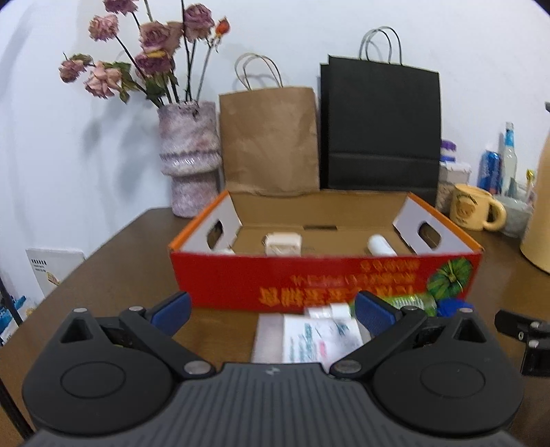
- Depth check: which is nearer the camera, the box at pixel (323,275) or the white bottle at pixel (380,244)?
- the box
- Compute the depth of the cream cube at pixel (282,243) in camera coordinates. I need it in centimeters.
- 31.2 cm
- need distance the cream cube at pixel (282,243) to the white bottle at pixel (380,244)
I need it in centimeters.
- 13.2 cm
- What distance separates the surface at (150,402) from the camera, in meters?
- 0.042 m
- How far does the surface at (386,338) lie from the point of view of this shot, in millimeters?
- 73 mm
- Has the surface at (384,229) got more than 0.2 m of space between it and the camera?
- yes
